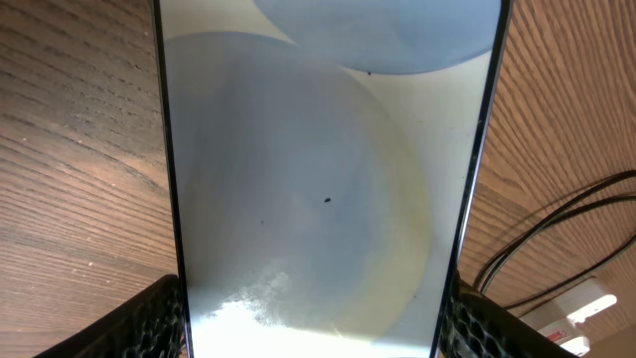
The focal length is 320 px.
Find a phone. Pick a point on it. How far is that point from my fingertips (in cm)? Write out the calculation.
Where the fingertips would meet: pixel (315, 293), depth ~ 9.5 cm
Phone: pixel (328, 93), depth ~ 7.4 cm
Ahead = object depth - fingertip depth = 7.4 - 9.5 = -2.1 cm
Right of the fingertips ~ 0.3 cm
Down from the fingertips ~ -5.3 cm
Straight-line distance = sqrt(ahead**2 + right**2 + down**2) = sqrt((-2.1)**2 + 0.3**2 + (-5.3)**2) = 5.7 cm
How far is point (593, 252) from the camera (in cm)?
35.6
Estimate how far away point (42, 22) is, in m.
0.112
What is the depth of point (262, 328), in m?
0.095
